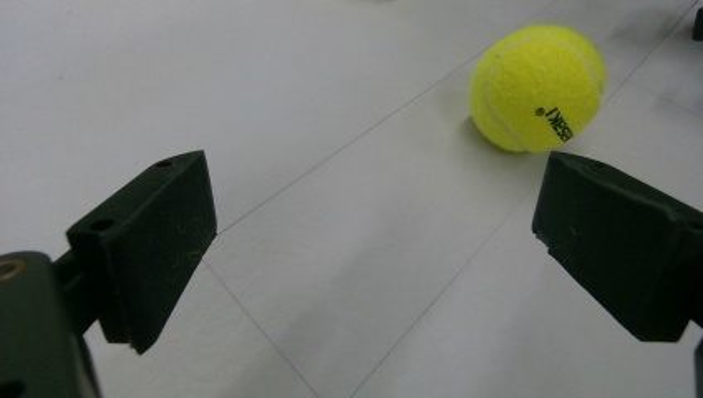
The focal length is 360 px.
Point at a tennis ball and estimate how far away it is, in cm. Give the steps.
Position in the image: (538, 80)
Endpoints: (493, 45), (579, 130)
Span in pixels = √((579 − 493)² + (130 − 45)²) = 121 px
True span ≈ 6.2 cm
Depth = focal length × true span ÷ span in pixels = 360 × 6.2 ÷ 121 = 18.4 cm
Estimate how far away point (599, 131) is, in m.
0.234
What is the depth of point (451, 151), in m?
0.212
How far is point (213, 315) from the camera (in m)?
0.150
